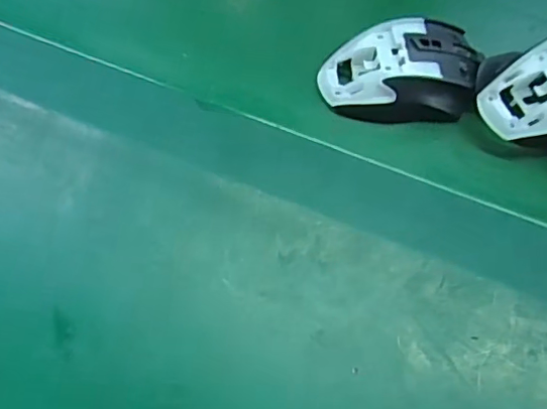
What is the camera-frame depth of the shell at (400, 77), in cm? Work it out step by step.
Edges: (318, 72), (478, 68)
Real size across the line of sight ≈ 11.2 cm
Size in pixels = sqrt((478 - 318)^2 + (72 - 68)^2) = 160 px
Focal length ≈ 580 px
Distance = focal length * real size / size in pixels = 580 * 11.2 / 160 = 40.6 cm
